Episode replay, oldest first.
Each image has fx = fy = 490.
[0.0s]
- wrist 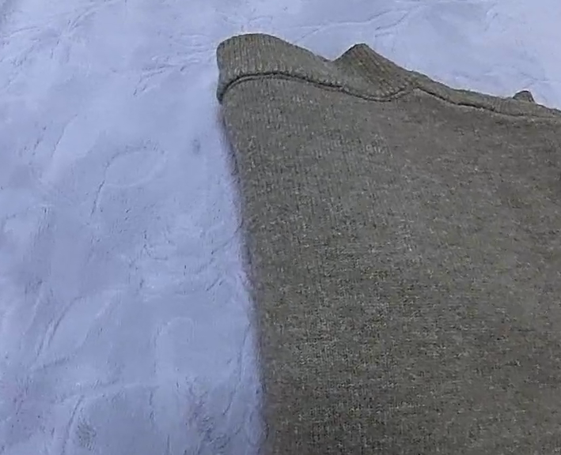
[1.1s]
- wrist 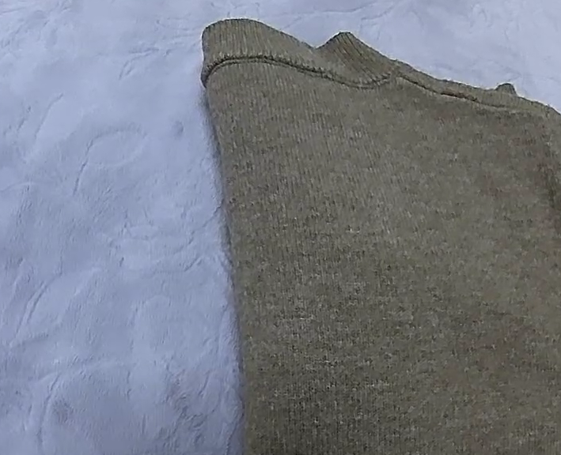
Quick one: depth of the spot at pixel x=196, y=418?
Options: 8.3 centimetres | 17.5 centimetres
17.5 centimetres
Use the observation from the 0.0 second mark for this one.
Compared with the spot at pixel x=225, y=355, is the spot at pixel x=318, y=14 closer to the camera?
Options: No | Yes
No
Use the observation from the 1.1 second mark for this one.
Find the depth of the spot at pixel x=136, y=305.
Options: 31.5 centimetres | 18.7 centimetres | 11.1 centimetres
18.7 centimetres
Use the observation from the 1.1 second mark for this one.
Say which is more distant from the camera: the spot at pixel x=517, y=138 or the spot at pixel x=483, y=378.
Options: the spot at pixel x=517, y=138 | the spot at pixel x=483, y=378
the spot at pixel x=517, y=138
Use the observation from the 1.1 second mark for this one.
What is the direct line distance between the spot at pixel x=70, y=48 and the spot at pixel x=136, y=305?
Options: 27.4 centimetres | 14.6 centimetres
14.6 centimetres
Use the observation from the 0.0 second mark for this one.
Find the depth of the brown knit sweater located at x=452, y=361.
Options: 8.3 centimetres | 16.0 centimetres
16.0 centimetres
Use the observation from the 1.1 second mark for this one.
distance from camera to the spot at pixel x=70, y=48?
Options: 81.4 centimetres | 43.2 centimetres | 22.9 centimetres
22.9 centimetres
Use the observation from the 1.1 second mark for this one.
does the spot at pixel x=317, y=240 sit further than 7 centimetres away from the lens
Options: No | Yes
Yes
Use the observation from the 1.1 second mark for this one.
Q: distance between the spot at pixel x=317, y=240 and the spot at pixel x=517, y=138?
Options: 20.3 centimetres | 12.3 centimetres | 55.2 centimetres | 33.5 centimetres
12.3 centimetres
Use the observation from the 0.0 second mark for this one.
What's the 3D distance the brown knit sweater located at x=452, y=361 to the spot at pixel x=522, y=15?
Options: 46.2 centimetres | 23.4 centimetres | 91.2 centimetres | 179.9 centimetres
23.4 centimetres
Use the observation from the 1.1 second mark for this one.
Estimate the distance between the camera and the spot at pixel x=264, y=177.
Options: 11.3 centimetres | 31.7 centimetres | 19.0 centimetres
19.0 centimetres
